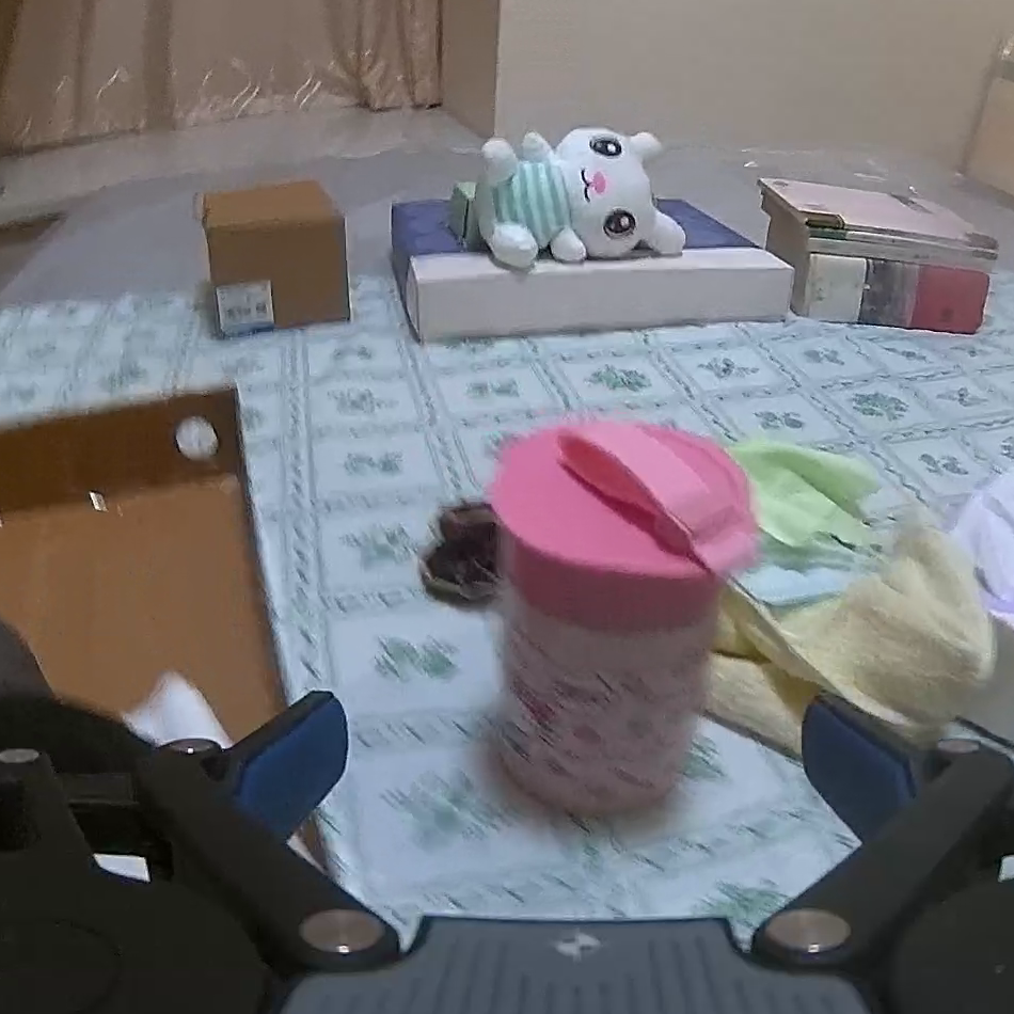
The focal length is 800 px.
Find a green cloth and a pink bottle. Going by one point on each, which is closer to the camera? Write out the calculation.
Green cloth: pixel (807, 495), depth ≈ 46.5 cm
Pink bottle: pixel (629, 524), depth ≈ 25.4 cm
Comparison: 25.4 < 46.5
Closer: pink bottle
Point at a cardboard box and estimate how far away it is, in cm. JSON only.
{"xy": [273, 240], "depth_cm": 61.7}
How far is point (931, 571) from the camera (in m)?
0.336
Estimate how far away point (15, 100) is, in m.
1.555
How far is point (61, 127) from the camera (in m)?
1.664
